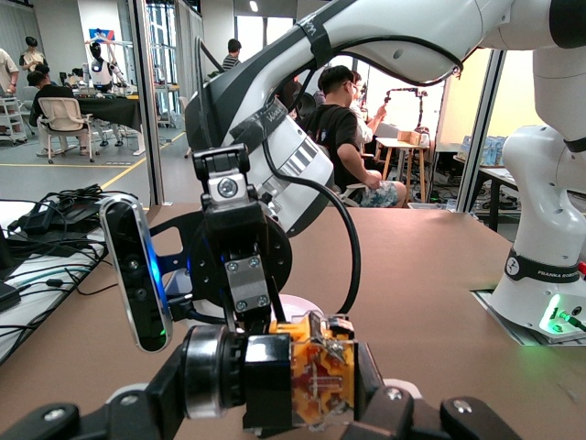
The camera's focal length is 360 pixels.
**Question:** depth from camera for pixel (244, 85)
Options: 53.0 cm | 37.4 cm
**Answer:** 37.4 cm

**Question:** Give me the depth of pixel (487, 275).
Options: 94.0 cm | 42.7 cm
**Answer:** 94.0 cm

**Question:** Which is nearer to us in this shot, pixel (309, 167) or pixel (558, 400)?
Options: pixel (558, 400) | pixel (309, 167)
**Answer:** pixel (309, 167)

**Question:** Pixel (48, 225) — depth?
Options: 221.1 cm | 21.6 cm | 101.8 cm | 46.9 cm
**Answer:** 101.8 cm

